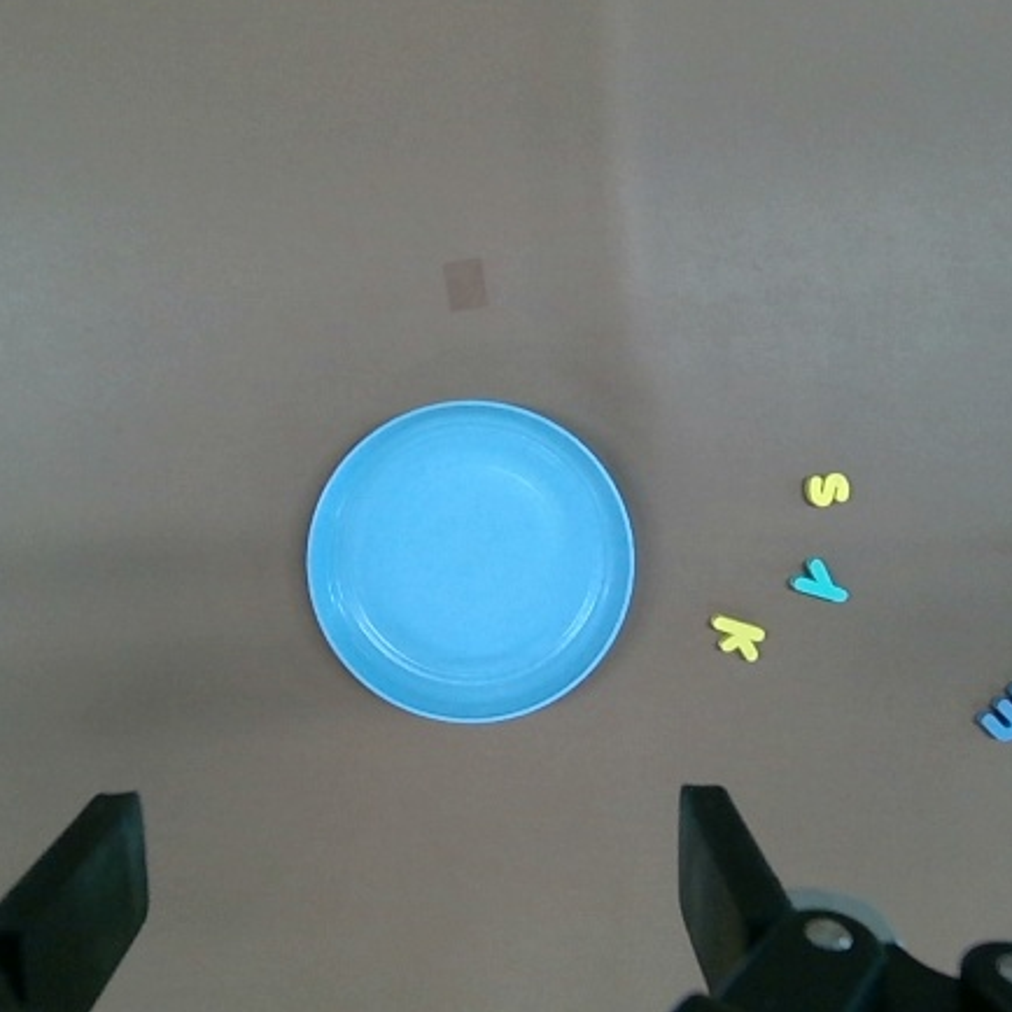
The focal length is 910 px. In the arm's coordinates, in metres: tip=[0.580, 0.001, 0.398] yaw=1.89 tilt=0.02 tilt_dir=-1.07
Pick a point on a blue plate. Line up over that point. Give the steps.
Blue plate: pixel (469, 553)
Where the gripper would land: (468, 507)
Error right in the image ≈ 0.000 m
Error up in the image ≈ -0.029 m
Image right, in the arm's axes = (cos(yaw), sin(yaw)) = (cos(1.89), sin(1.89)) = (-0.314, 0.949)
Image up, in the arm's axes = (-sin(yaw), cos(yaw)) = (-0.949, -0.314)
Move = error right × image right + error up × image up = 0.000 × (-0.314, 0.949) + (-0.029) × (-0.949, -0.314) = (0.028, 0.009) m
New position = tip + move = (0.580, 0.001) + (0.028, 0.009) = (0.608, 0.010) m
Distance to move = √(0.028² + 0.009²) = 0.029 m
Lined up before the move (within 0.02 m)? 0.029 ≥ 0.02, so no
